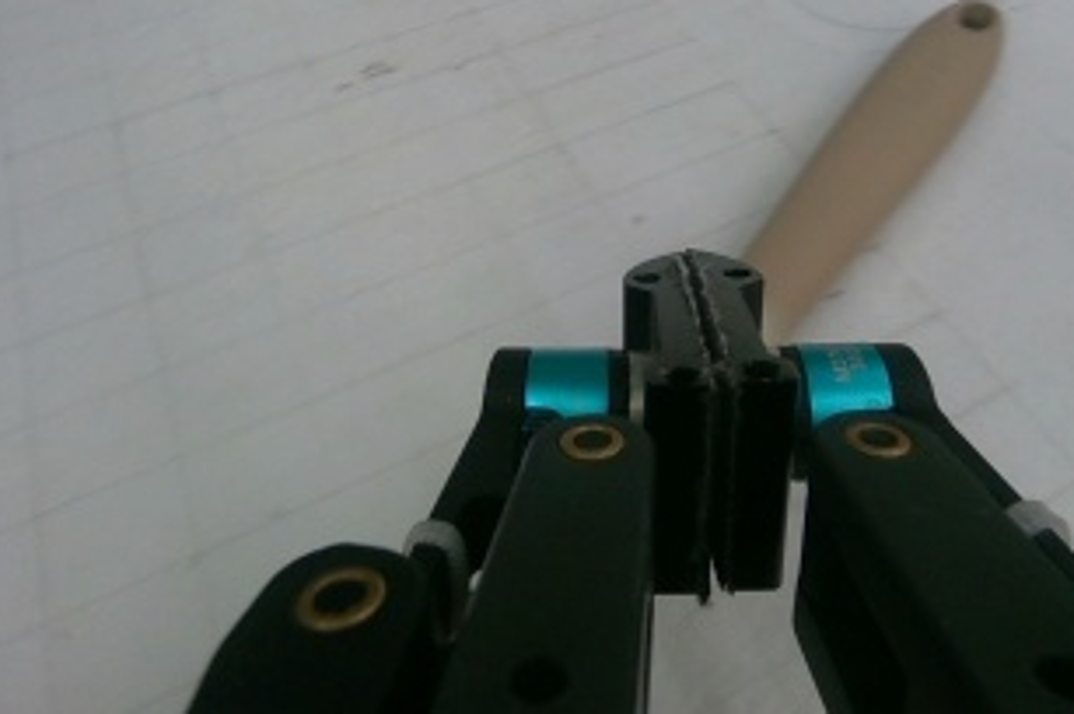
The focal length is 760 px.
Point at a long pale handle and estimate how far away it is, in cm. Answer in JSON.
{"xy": [904, 117], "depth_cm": 17.8}
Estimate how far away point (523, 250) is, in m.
0.163
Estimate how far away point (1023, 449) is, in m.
0.137
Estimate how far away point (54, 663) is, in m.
0.118
